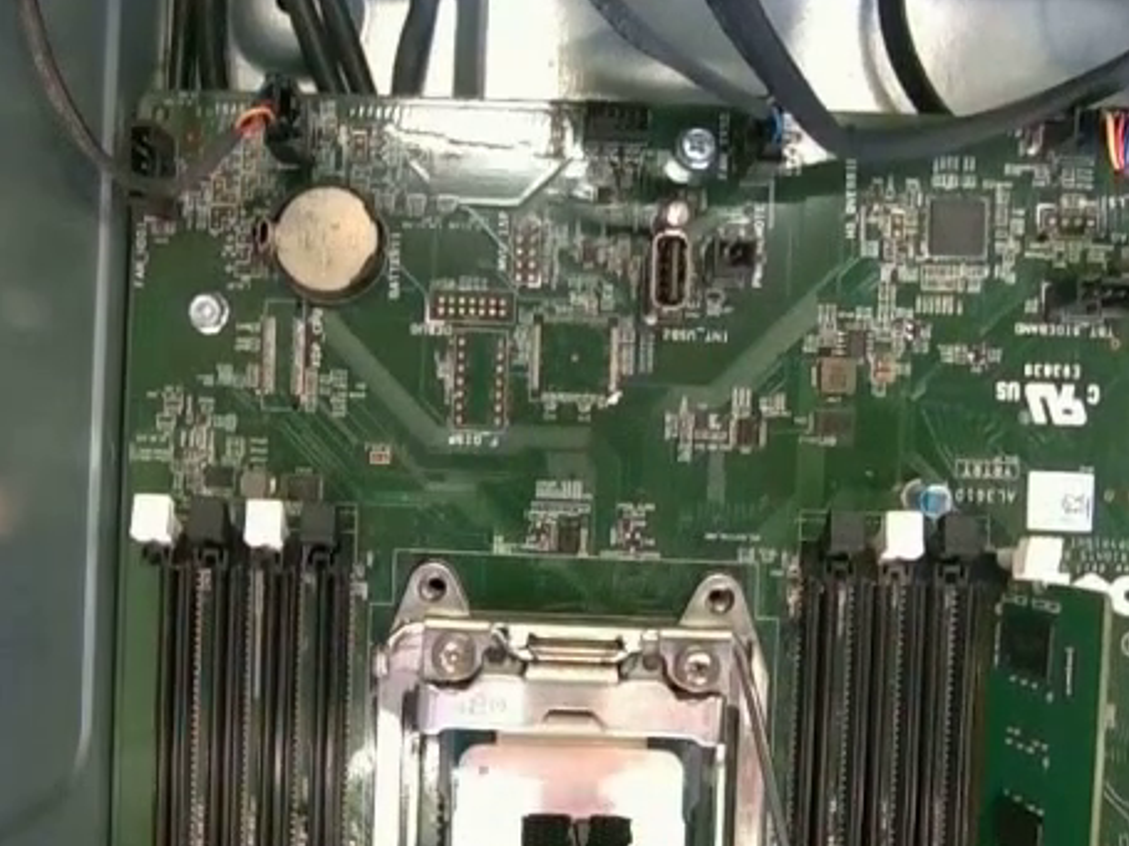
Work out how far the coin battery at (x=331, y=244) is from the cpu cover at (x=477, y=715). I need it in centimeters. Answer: 9.3 cm
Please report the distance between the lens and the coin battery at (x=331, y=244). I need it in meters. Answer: 0.187 m
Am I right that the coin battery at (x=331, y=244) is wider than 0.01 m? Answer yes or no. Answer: yes
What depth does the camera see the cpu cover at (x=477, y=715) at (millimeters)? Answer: 186 mm
